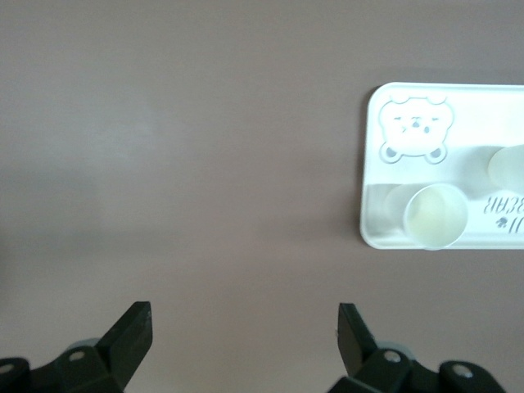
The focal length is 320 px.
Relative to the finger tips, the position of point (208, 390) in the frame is lower.
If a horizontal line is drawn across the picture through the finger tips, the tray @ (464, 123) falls above it.
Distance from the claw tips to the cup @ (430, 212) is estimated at 35.7 centimetres.
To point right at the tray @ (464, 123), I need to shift 28.0 centimetres right and 14.3 centimetres up.
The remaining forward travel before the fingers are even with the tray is 27.5 centimetres.
